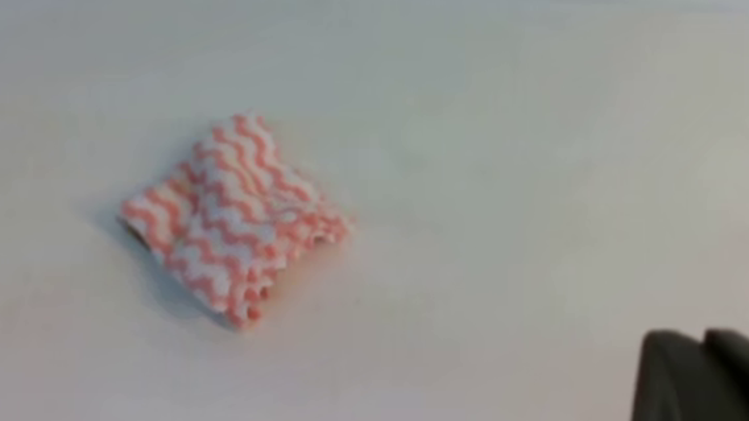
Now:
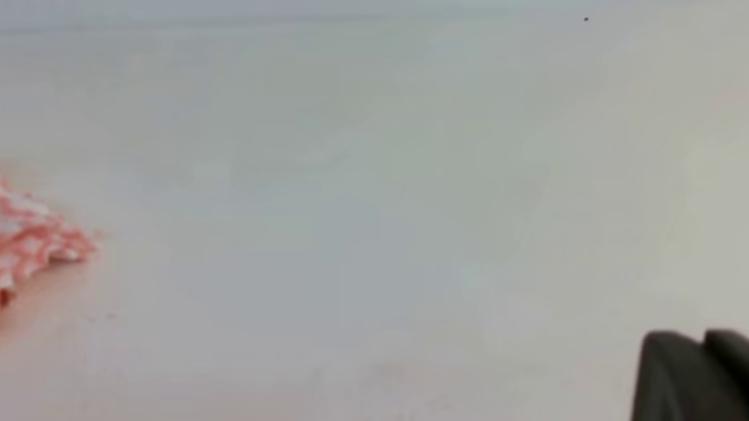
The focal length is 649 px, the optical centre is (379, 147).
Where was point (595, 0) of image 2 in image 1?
out of view
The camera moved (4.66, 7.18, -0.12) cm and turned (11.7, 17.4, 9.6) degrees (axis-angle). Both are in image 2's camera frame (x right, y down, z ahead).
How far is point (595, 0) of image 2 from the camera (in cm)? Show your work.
In image 1: out of view, so can't triangulate
Depth by eye: about 57.7 cm
